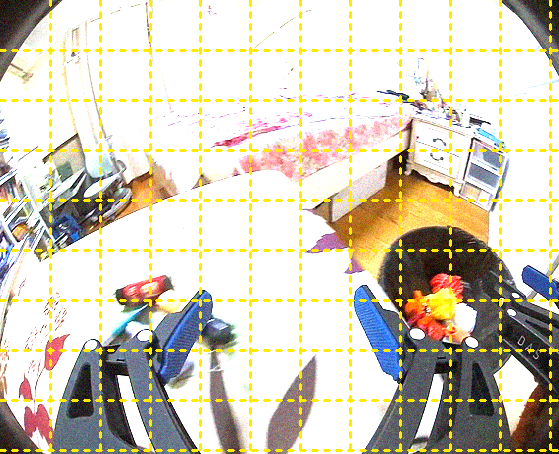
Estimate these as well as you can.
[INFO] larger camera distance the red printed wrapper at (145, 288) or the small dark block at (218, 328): red printed wrapper
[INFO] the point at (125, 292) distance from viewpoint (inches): 6.5
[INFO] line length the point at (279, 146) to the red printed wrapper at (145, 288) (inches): 24.2
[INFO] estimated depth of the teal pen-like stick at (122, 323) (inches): 5.7
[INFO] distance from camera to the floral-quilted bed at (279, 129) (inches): 27.3
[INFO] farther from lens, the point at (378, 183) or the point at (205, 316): point at (378, 183)
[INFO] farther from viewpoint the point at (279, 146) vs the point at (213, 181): point at (279, 146)
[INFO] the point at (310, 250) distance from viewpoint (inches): 8.6
